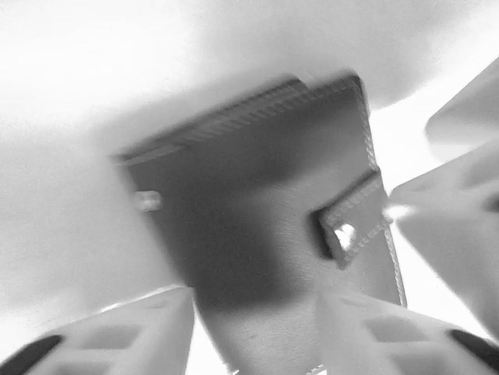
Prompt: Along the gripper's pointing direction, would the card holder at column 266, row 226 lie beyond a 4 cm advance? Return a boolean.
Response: False

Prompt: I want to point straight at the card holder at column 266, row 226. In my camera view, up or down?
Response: Up

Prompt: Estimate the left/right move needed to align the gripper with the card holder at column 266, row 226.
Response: Right by 0.4 cm

